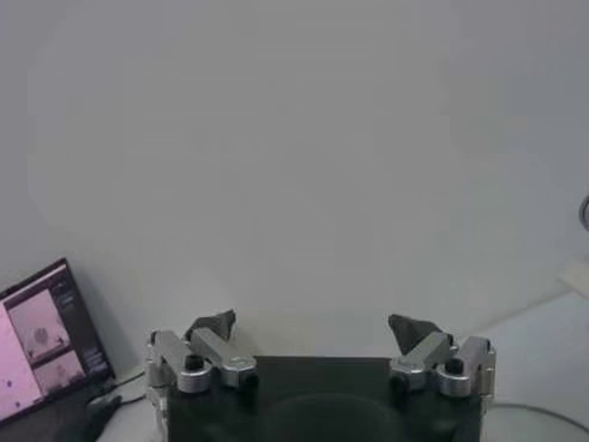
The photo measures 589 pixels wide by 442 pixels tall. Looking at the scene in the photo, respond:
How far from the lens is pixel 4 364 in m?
0.815

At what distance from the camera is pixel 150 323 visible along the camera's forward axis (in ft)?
2.589

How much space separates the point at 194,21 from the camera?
66.6 cm

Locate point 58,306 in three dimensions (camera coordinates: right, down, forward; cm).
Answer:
(-46.3, 16.8, 77.0)

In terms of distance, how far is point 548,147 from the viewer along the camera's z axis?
61.4 cm

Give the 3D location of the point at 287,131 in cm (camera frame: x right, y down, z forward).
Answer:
(-1.2, -15.3, 67.6)

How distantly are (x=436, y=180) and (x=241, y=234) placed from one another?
352mm

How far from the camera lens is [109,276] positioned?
786mm

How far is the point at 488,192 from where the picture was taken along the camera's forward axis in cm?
64.2

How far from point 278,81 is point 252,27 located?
0.318 feet

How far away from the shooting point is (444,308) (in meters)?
0.688

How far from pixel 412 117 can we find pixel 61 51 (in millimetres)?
633

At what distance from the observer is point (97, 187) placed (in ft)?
2.474

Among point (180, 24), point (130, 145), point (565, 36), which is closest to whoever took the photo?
point (565, 36)

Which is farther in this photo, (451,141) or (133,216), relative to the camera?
(133,216)

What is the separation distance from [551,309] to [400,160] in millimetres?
344

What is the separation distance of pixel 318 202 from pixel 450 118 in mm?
254

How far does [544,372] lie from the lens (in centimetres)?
51.6

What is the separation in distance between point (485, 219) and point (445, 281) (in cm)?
12.5

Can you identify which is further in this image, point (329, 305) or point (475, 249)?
point (329, 305)

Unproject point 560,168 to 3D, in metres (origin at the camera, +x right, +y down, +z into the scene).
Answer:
(0.423, -0.083, 0.617)

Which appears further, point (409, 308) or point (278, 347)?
point (278, 347)

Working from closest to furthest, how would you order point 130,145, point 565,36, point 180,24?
point 565,36
point 180,24
point 130,145
